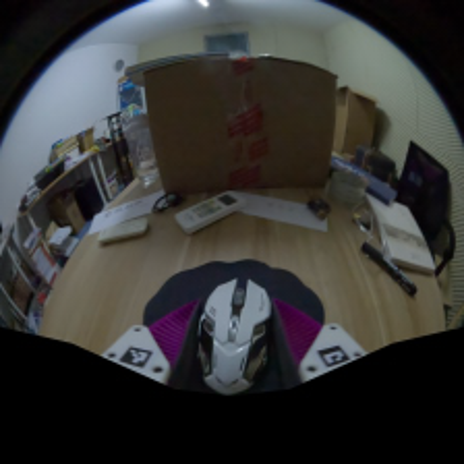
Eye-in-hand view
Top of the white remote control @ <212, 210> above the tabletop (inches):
0.8
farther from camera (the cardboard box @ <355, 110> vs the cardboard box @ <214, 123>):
cardboard box @ <355, 110>
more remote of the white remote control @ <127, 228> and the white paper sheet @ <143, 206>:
white paper sheet
